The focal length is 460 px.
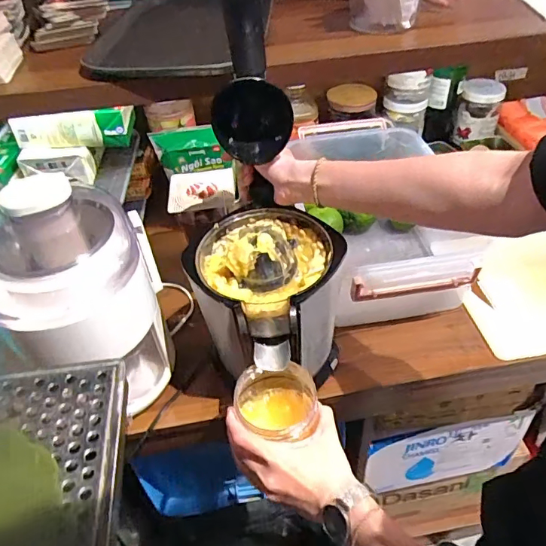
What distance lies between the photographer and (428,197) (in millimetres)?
401

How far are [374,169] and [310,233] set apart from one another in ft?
0.433

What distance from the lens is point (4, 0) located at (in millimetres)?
677

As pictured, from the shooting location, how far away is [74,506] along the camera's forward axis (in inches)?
12.55

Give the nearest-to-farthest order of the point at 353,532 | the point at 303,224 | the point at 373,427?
the point at 353,532
the point at 303,224
the point at 373,427

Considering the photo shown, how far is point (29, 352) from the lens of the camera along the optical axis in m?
0.504

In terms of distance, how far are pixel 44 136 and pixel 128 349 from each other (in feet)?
1.262

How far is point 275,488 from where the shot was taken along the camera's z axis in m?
0.442

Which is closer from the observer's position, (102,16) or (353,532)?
(353,532)

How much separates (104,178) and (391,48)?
48.4cm

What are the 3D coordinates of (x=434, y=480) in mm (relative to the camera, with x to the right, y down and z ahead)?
(339, 434, 978)

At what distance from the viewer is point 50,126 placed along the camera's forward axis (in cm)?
68.6

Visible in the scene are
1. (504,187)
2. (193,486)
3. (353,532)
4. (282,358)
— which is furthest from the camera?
(193,486)

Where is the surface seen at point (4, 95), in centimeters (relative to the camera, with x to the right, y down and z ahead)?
(-35.2, -23.4, 59.7)

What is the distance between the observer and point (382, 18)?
2.184 feet

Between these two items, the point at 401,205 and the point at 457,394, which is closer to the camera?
the point at 401,205

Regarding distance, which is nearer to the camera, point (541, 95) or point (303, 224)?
point (303, 224)

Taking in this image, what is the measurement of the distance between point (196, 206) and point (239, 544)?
0.688 m

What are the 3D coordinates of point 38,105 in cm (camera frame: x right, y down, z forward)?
(-31.1, -22.3, 60.3)

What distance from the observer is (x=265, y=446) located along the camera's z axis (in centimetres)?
44.9

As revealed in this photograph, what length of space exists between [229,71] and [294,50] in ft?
0.367

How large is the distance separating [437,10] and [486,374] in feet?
1.802

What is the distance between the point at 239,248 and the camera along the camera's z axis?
0.490m
